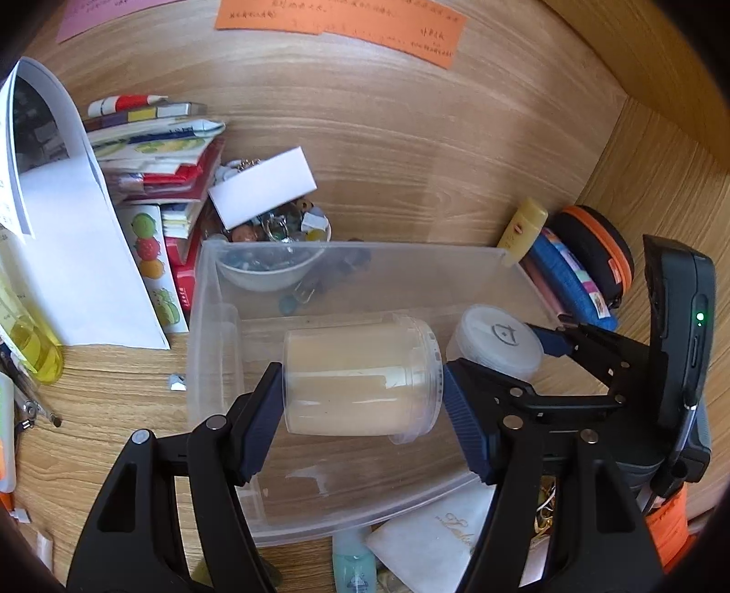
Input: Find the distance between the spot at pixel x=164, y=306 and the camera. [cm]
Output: 16.0 cm.
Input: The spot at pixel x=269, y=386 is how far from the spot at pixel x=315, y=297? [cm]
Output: 12.1 cm.
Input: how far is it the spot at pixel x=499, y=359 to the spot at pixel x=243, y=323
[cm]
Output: 18.3 cm.
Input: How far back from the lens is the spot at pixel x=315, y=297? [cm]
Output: 20.9 cm.
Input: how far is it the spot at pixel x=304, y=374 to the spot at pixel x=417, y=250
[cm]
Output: 12.8 cm.
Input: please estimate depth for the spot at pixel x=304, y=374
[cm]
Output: 10.6 cm.
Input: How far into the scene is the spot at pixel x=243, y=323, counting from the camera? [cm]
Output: 19.7 cm.
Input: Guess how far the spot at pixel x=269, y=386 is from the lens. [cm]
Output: 9.2 cm.
